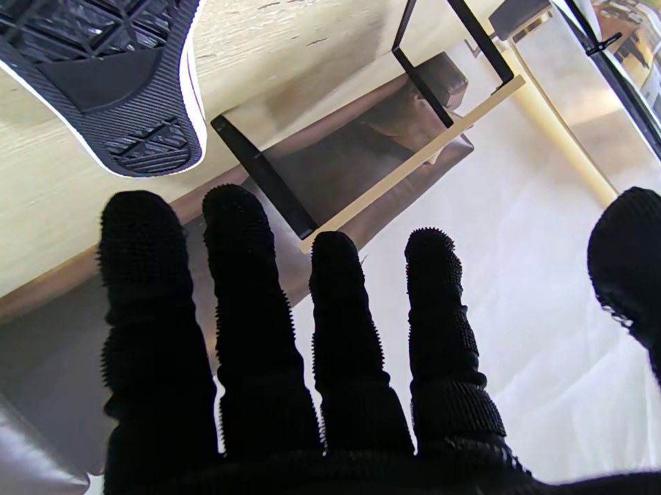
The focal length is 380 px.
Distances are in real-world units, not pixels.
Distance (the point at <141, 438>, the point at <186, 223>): 49.6 cm
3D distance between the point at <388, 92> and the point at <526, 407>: 61.5 cm
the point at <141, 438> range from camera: 7.2 cm
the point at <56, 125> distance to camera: 24.2 cm
